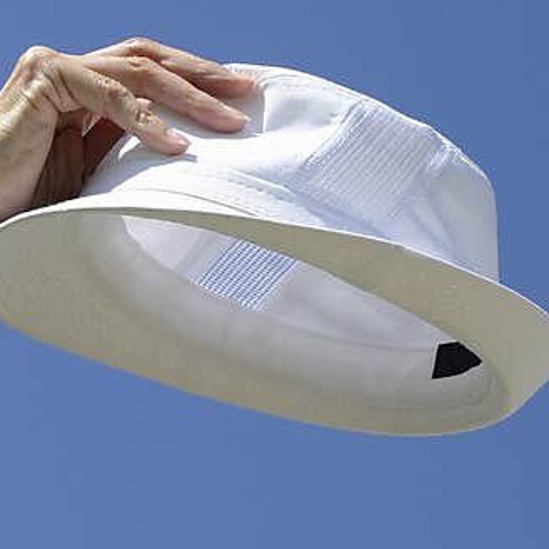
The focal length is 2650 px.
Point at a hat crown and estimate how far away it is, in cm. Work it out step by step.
Position in the image: (327, 169)
Opposite edges: (127, 139), (494, 202)
Apparent span = √((494 - 127)² + (202 - 139)²) = 372 px
Real span ≈ 17.4 cm
Distance = focal length × real span / apparent span = 2650 × 17.4 / 372 = 124.0 cm
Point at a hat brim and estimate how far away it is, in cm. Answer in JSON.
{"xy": [386, 269], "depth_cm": 119.5}
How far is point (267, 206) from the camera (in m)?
1.183
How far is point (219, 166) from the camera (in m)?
1.206
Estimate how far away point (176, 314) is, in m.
1.374
